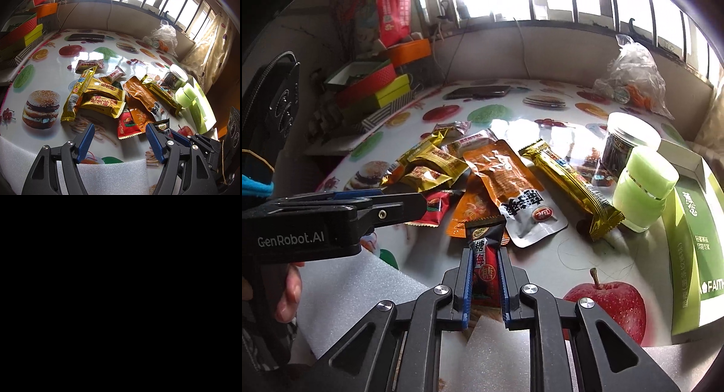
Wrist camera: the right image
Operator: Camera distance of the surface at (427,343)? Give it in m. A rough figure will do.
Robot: About 0.05 meters from the camera.
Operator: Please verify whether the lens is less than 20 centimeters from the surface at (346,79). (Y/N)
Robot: N
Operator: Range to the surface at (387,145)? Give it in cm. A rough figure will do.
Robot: The camera is 31 centimeters from the surface at (387,145).
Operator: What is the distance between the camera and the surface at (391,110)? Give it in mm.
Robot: About 459 millimeters.
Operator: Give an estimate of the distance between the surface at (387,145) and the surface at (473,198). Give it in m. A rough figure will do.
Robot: Best guess: 0.24 meters.
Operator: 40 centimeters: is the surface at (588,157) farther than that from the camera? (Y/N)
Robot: N
